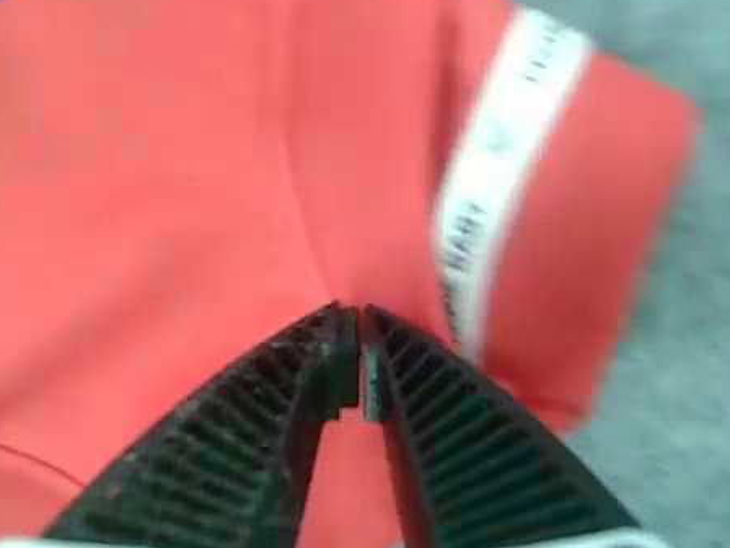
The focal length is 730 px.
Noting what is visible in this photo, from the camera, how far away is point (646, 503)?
16.3 centimetres

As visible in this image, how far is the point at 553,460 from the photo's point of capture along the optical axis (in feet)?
0.302

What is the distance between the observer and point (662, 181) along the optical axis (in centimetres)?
12.1

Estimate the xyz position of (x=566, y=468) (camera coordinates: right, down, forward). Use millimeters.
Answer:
(25, 24, 91)

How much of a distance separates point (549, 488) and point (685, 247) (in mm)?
66

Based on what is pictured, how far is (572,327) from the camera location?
0.444ft

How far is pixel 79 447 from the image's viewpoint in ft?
0.555

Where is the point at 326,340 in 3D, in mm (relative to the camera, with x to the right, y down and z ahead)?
(-6, 11, 124)

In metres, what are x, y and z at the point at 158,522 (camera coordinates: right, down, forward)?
(-0.023, 0.028, 0.087)

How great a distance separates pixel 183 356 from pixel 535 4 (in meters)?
0.099

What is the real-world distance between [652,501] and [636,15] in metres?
0.106

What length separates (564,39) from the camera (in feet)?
0.372

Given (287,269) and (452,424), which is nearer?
(452,424)

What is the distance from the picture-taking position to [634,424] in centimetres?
15.3

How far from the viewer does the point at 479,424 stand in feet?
0.326

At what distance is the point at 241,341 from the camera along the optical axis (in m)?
0.155

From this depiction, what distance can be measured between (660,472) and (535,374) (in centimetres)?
4.4

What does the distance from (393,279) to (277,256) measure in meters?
0.026

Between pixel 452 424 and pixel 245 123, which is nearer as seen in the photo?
pixel 452 424

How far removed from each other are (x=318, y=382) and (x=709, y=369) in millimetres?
81

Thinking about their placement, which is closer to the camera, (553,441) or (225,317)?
(553,441)
